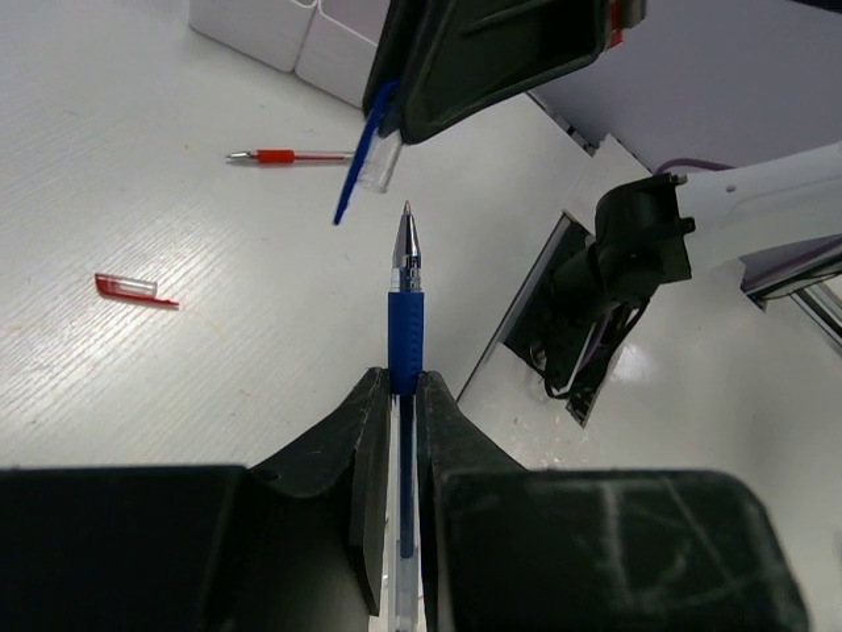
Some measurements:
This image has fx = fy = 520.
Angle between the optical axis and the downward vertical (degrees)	37°
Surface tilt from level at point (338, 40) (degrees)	87°
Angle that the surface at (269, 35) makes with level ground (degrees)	87°
